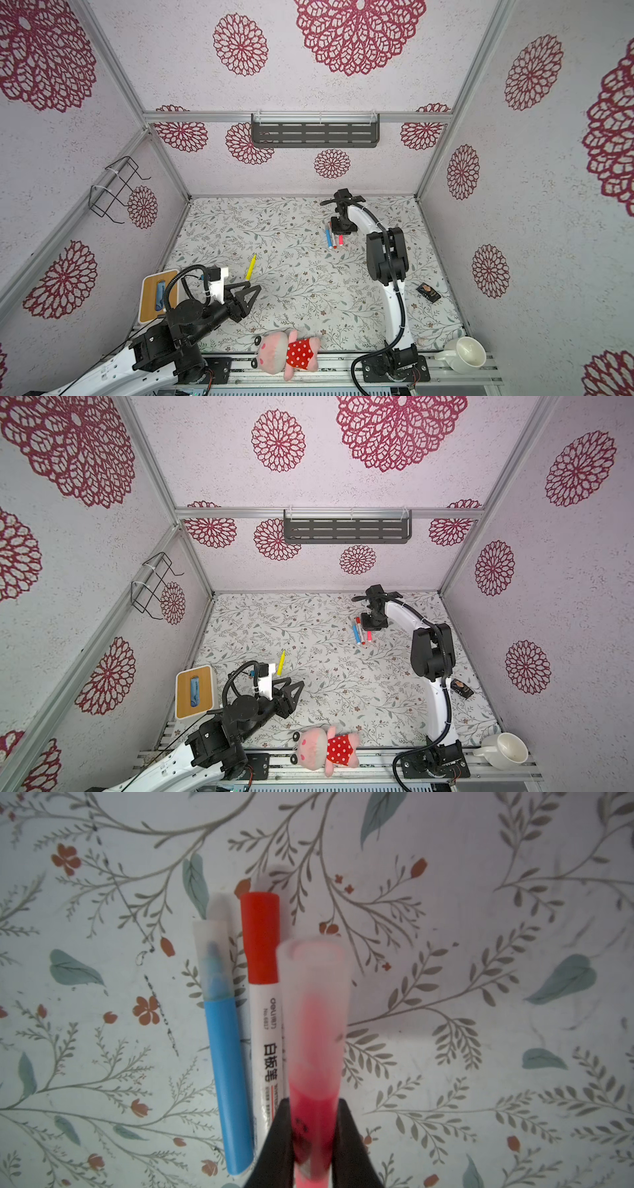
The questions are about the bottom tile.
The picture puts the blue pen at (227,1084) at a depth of 11.6 cm.
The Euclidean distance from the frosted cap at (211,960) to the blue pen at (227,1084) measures 6.0 cm.
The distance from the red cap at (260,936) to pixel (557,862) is 13.7 cm.
